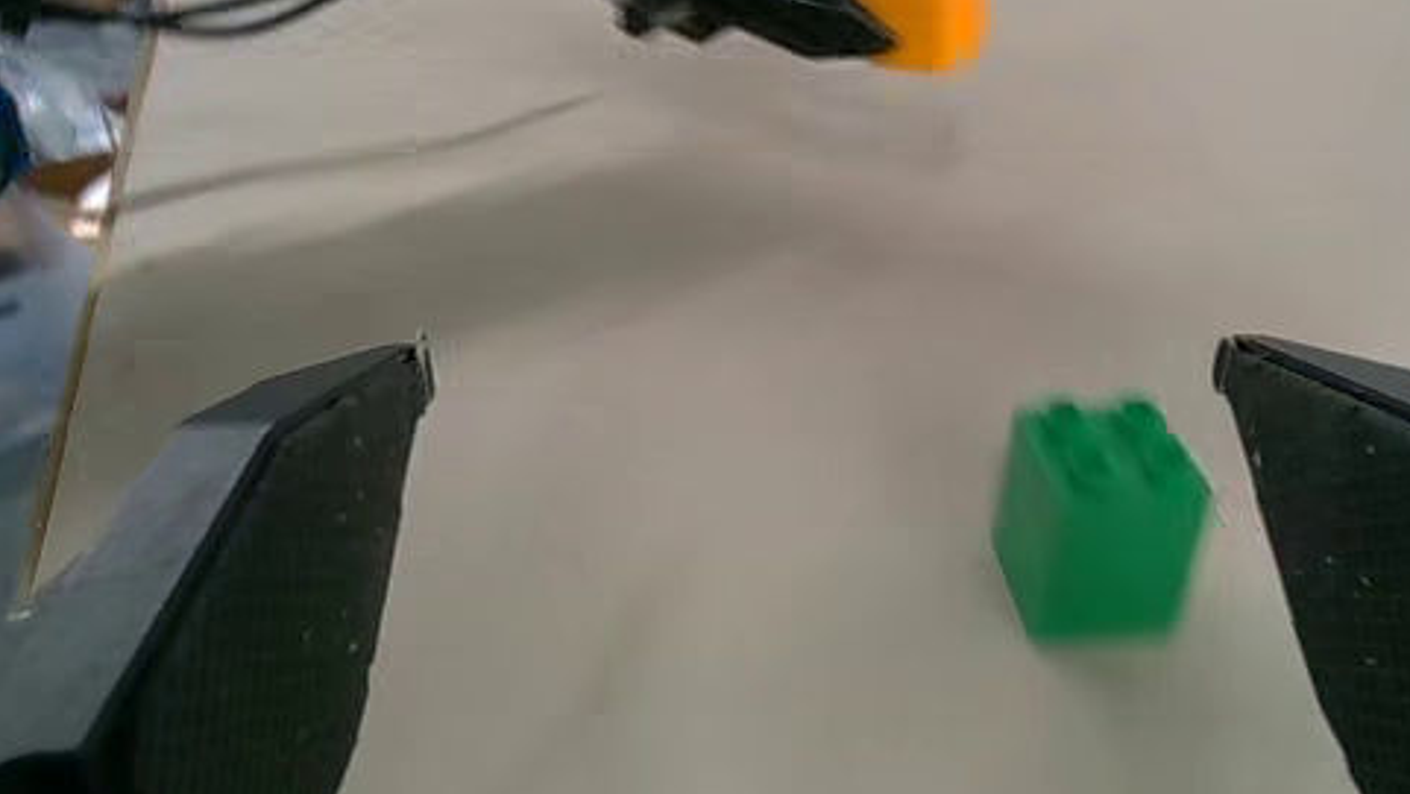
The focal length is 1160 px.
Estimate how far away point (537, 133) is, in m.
0.47
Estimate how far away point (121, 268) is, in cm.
35.1
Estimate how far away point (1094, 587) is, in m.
0.23
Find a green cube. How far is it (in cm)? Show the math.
Location: (1100, 520)
Opposite edges: (1102, 408), (1102, 637)
Span in pixels = 637 − 408 = 229 px
Actual span ≈ 4.7 cm
Distance from the camera = focal length × actual span / span in pixels = 1160 × 4.7 / 229 = 23.8 cm
